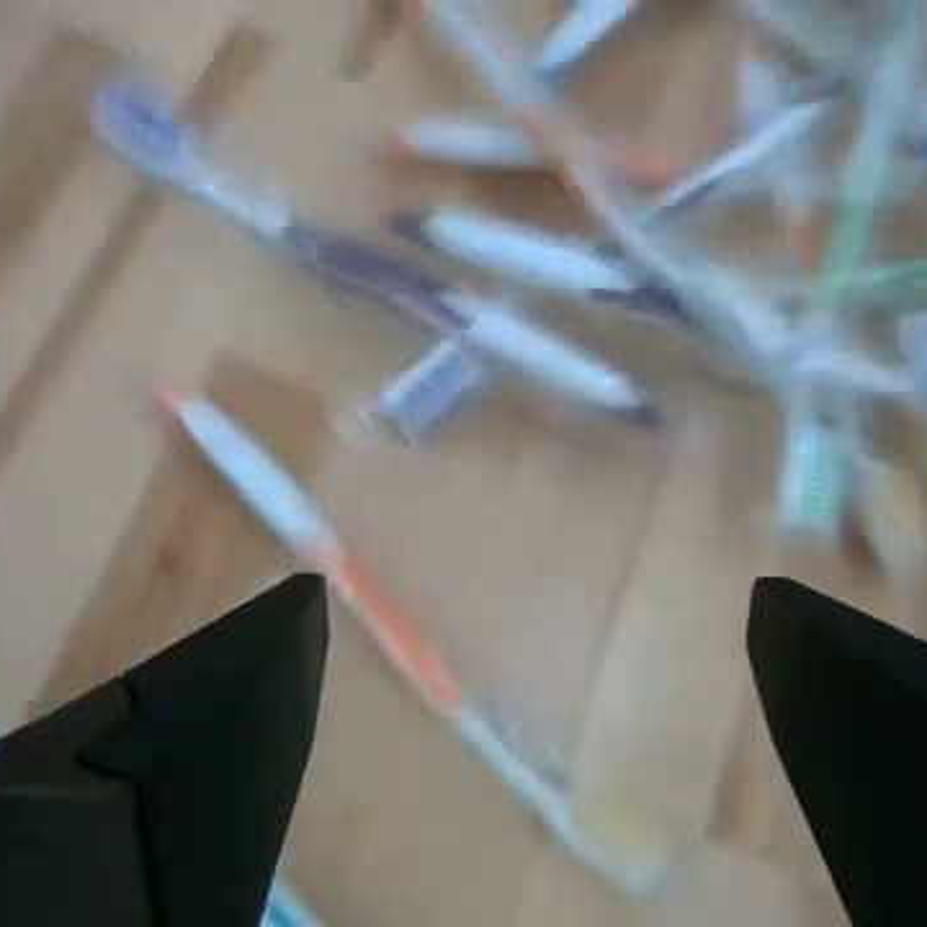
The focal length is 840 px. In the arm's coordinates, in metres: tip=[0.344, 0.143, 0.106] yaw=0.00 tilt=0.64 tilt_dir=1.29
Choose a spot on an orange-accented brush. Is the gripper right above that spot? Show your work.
Orange-accented brush: at (390, 627)
Where the gripper would land: (410, 648)
Offset right in the picture: about -0.006 m
Offset up in the picture: about 0.005 m
Picture right, in the arm's axes = (cos(yaw), sin(yaw)) = (cos(0.00), sin(0.00)) = (1.000, 0.000)
Picture up, in the arm's axes = (-sin(yaw), cos(yaw)) = (0.000, 1.000)
Move = offset right * picture right + offset up * picture up = -0.006 * (1.000, 0.000) + 0.005 * (0.000, 1.000) = (-0.006, 0.005) m
Goal = tip + move = (0.344, 0.143) + (-0.006, 0.005) = (0.338, 0.148) m
Distance to move = sqrt((-0.006)^2 + 0.005^2) = 0.008 m
Lined up (within 0.02 m)? 0.008 < 0.02, so yes
